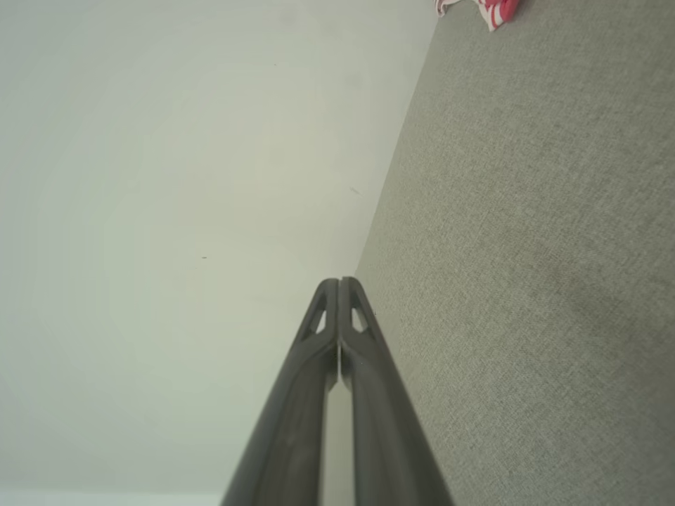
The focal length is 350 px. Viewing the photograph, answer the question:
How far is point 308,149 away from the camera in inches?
22.92

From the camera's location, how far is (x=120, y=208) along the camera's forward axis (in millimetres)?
557

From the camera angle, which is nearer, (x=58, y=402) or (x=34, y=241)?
(x=34, y=241)

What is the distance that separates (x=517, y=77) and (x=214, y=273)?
1.774 feet

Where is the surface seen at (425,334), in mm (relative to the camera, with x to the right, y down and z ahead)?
(70, 65, 267)

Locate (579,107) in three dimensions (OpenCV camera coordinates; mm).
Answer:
(121, -73, 171)

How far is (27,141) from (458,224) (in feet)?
1.96

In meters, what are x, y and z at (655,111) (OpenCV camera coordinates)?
(0.127, -0.057, 0.133)

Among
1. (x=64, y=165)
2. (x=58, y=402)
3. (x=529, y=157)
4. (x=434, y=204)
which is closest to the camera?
(x=529, y=157)

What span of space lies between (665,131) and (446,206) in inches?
6.26

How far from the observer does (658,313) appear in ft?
0.38

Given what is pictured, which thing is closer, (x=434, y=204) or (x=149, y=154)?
(x=434, y=204)

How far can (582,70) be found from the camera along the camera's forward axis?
0.566 feet

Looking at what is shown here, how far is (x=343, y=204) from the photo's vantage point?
2.050 feet

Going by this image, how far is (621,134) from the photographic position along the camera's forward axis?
0.14m

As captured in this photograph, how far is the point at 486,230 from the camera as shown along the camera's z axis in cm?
22.2

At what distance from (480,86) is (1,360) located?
866 mm

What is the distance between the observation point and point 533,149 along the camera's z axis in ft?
0.64

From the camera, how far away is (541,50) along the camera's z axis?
207 millimetres

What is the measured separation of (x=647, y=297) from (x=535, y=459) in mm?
89

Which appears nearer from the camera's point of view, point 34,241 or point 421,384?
point 421,384

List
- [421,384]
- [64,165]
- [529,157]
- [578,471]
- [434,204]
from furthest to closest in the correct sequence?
[64,165]
[434,204]
[421,384]
[529,157]
[578,471]

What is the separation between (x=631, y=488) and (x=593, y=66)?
187mm
